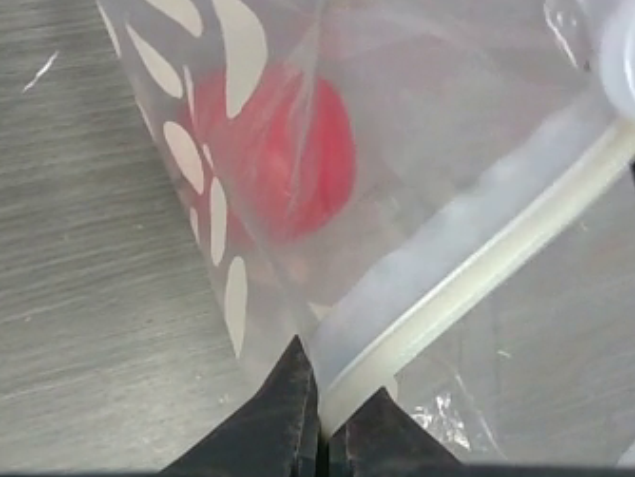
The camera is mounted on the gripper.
checking depth order, the spot at pixel (172,447) or the spot at pixel (622,221) nearer the camera?
[A] the spot at pixel (622,221)
[B] the spot at pixel (172,447)
Answer:
B
So how far away from us is the spot at pixel (594,261) in this picture?
[A] 46.3 cm
[B] 99.8 cm
Answer:
A
Is the spot at pixel (548,329) at less than 36 cm from the camera?
[A] Yes
[B] No
Answer:
B
Can you tell if the spot at pixel (230,470) is closer to the camera than the spot at pixel (54,109)?
[A] No
[B] Yes
Answer:
B
